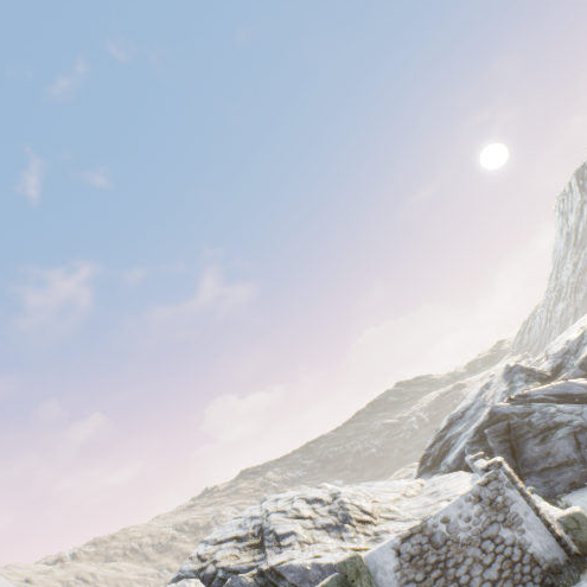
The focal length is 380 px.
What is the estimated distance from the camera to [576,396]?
20543 mm

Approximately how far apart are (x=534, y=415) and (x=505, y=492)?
34.0ft

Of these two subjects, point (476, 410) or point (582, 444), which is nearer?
point (582, 444)

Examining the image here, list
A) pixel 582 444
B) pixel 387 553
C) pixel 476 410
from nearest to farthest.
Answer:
pixel 387 553, pixel 582 444, pixel 476 410

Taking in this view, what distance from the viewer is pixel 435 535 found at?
10632mm

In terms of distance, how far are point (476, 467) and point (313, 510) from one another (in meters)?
8.11

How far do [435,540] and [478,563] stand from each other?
4.06 ft

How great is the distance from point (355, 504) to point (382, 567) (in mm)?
9349

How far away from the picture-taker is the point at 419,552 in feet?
33.7

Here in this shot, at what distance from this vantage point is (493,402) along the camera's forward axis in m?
26.7

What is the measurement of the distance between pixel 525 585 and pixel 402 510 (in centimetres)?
826

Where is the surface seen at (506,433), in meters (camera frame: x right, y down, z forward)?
(11.49, 7.84, 21.22)

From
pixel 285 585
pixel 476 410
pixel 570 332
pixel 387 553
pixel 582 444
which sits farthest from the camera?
pixel 570 332

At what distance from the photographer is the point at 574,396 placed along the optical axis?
2063cm

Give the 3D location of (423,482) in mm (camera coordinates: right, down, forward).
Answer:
(8464, 12679, 24909)

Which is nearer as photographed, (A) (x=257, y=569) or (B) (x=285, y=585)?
(B) (x=285, y=585)

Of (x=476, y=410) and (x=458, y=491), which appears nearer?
(x=458, y=491)

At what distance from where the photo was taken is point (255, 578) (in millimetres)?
11906

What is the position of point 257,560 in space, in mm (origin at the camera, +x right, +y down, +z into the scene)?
(-1573, 11467, 15106)

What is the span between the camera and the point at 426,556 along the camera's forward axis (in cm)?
1022

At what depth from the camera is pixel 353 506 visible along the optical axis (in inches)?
717

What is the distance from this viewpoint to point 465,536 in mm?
10784

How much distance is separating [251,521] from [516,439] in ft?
49.1
